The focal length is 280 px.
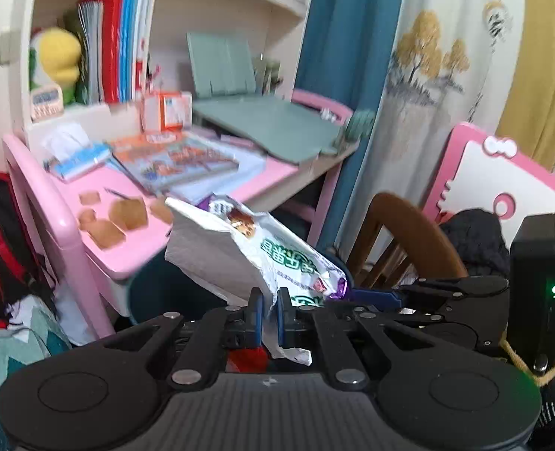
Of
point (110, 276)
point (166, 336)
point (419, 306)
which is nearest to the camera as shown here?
point (166, 336)

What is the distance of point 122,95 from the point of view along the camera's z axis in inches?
19.14

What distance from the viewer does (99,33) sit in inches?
14.78

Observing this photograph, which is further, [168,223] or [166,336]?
[168,223]

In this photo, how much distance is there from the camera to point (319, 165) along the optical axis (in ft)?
2.477

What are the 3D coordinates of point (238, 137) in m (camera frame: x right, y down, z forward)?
(-0.092, -0.208, 0.634)

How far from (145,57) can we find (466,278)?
676 millimetres

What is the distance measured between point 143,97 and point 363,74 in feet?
2.814

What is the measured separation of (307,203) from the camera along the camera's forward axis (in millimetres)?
1433

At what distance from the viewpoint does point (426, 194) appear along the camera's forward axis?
1074mm

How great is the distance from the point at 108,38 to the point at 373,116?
0.678 metres

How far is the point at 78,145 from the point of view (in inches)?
16.17

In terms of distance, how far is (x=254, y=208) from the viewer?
51.1cm

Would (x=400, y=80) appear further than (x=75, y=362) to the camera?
Yes

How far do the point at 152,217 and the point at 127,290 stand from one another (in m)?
0.131

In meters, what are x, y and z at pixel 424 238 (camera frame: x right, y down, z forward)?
(0.242, 0.021, 0.416)

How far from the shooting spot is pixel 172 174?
1.351 ft

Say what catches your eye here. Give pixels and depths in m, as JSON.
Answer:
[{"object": "crumpled white tissue", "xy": [212, 255], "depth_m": 0.138}, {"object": "wrapper", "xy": [290, 259], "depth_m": 0.247}]
